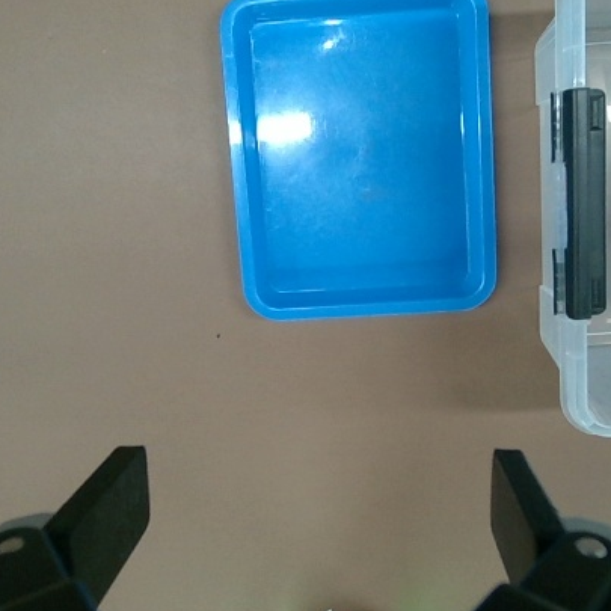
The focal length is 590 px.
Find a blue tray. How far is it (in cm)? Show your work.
Position in the image: (356, 82)
Edge pixels: (231, 159), (490, 140)
Size in the image = sqrt((490 - 231)^2 + (159 - 140)^2) = 260 px
Physical size: about 26.4 cm
Distance from the camera = focal length * physical size / size in the image = 590 * 26.4 / 260 = 59.9 cm
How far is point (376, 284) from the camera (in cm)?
64.0
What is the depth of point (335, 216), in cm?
63.0
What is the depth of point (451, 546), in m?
0.685
